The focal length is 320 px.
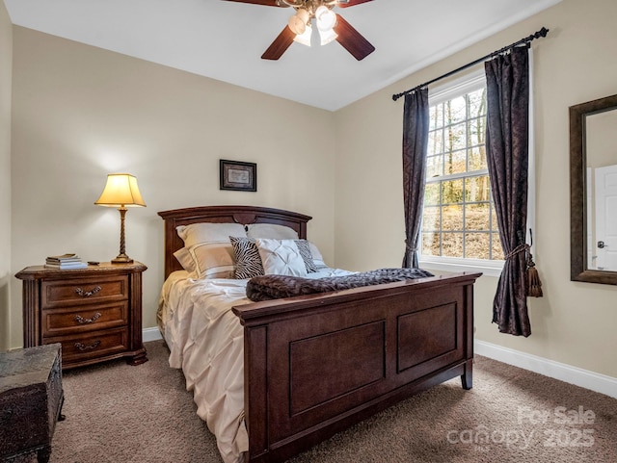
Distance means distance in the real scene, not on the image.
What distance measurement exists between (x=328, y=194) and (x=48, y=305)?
3.09 m

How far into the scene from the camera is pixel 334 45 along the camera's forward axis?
2.83 meters

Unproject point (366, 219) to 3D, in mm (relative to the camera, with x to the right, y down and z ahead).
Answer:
(694, -138, 3848)

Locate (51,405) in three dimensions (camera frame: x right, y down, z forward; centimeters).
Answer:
(-113, 76, 142)

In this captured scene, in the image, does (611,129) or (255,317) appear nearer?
(255,317)

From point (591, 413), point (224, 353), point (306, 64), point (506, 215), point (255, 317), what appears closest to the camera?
point (255, 317)

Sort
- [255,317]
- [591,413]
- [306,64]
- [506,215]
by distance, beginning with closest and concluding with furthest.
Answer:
[255,317]
[591,413]
[506,215]
[306,64]

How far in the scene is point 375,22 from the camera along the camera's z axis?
2.50 m

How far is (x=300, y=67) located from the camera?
3.21m

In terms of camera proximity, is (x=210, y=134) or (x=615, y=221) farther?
(x=210, y=134)

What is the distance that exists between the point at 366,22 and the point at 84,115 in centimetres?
248

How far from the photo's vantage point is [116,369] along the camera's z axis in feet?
8.03

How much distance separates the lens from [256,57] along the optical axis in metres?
3.02

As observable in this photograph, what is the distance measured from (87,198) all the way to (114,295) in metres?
0.95

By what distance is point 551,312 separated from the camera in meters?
2.34

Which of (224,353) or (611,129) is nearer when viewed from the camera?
(224,353)

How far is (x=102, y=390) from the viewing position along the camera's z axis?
6.95ft

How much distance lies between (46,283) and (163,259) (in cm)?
103

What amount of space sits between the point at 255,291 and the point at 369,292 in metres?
0.57

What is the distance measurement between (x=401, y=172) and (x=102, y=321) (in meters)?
3.01

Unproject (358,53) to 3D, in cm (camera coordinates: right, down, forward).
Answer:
(34, -122, 222)

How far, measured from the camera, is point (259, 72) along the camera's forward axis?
3299 mm

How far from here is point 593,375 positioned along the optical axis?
2.14 meters
